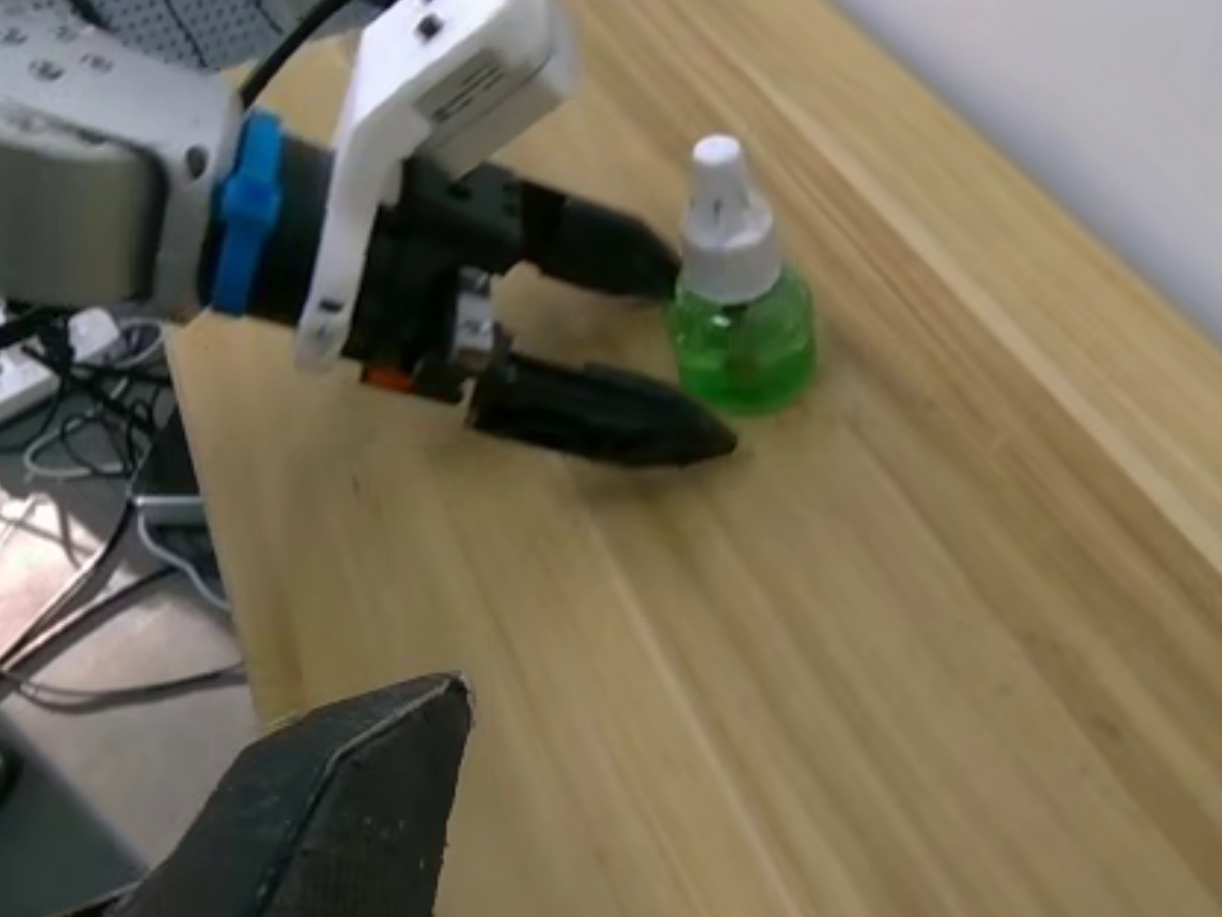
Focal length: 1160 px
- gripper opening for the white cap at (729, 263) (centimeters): 2.5
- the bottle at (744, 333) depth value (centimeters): 33.1
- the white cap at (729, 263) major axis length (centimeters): 4.4
